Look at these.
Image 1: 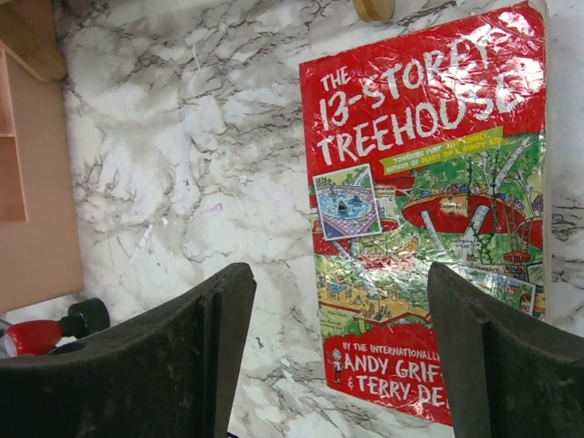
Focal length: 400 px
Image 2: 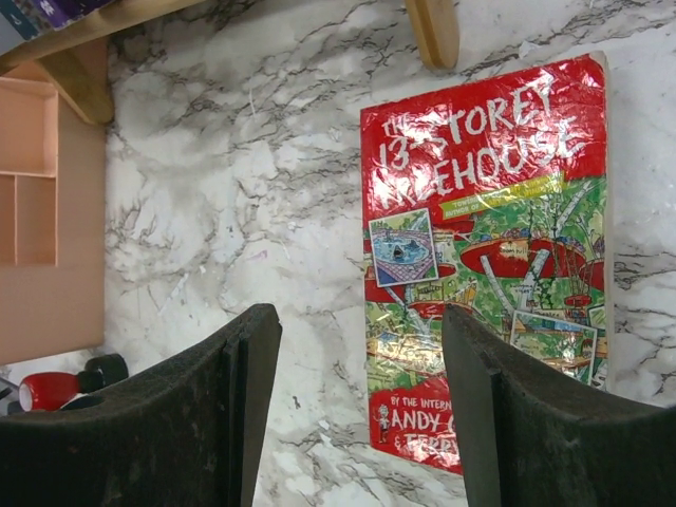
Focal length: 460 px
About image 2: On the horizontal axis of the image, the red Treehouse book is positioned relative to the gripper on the right.
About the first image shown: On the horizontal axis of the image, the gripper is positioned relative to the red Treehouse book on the left.
